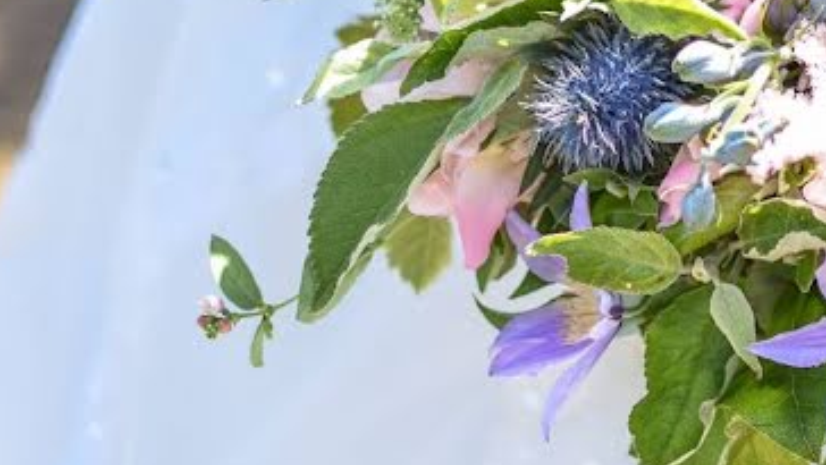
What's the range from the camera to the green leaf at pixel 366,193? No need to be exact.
933mm
